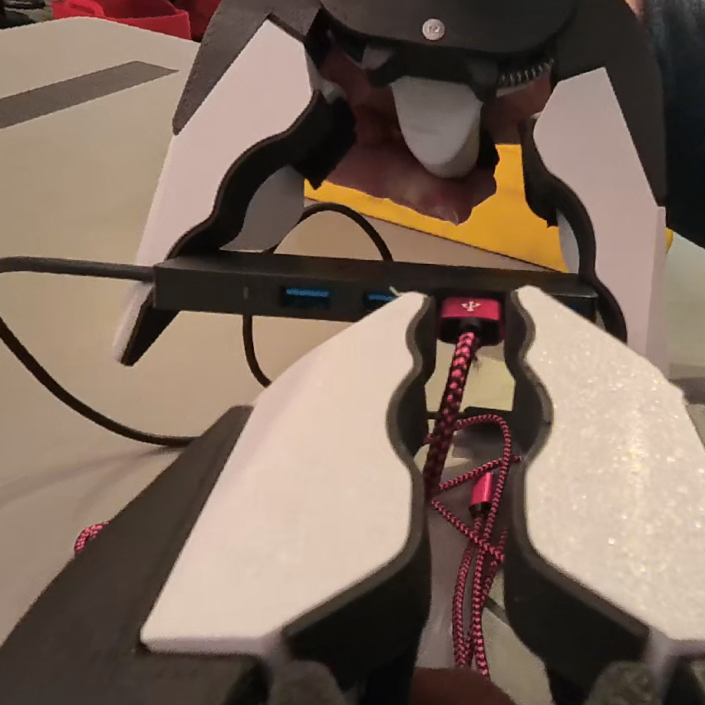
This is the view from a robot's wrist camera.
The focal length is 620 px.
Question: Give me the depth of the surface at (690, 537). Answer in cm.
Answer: about 6.6 centimetres

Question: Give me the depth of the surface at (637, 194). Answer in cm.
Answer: about 15.0 centimetres

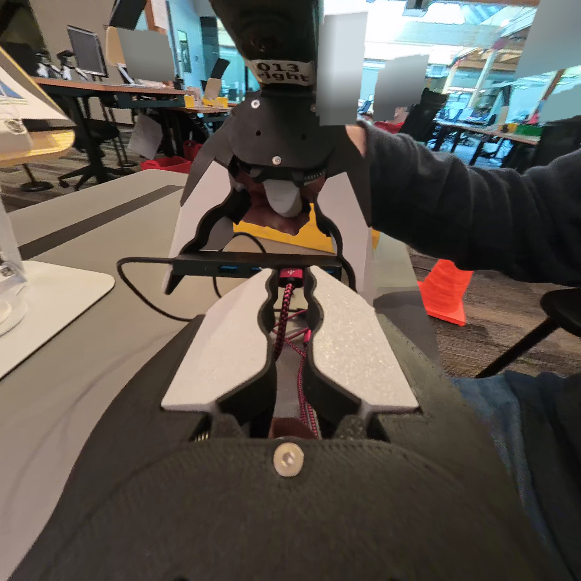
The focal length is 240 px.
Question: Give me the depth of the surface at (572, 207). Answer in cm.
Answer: about 25.0 centimetres

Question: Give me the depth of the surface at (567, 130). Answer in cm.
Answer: about 167.7 centimetres

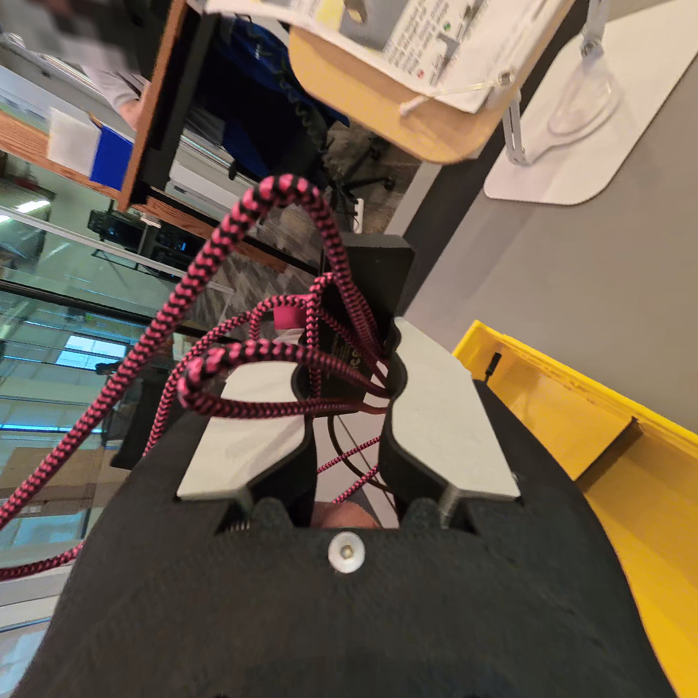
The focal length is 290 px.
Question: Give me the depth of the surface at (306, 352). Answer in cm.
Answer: about 8.0 centimetres

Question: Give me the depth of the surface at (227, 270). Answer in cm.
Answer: about 454.9 centimetres

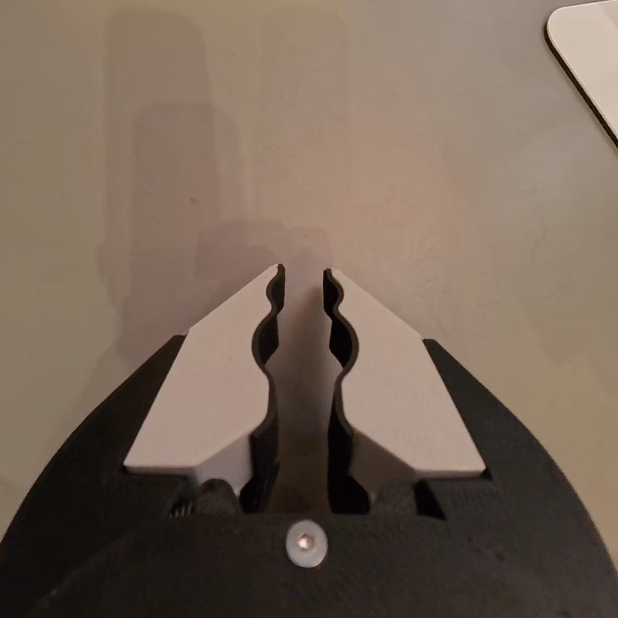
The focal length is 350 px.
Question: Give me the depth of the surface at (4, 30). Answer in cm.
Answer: about 16.6 centimetres

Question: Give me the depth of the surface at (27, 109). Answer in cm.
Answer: about 15.7 centimetres

